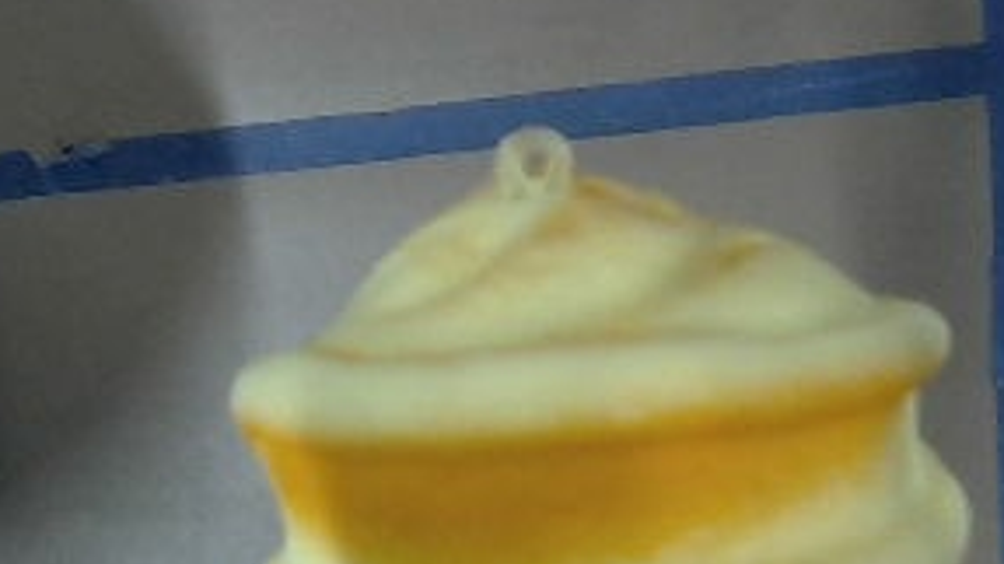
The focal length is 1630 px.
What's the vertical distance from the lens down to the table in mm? The camera is at 315 mm.
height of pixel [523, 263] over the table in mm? Its height is 171 mm.
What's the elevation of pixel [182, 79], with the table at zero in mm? It's 0 mm up.
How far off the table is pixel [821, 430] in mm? It's 180 mm up.
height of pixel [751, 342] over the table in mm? It's 180 mm up.
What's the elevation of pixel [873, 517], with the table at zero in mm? It's 179 mm up.
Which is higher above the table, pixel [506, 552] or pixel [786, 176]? Pixel [506, 552] is higher.
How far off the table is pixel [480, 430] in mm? Its height is 187 mm.
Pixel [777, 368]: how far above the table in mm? It's 181 mm up.
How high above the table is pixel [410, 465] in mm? Its height is 187 mm.
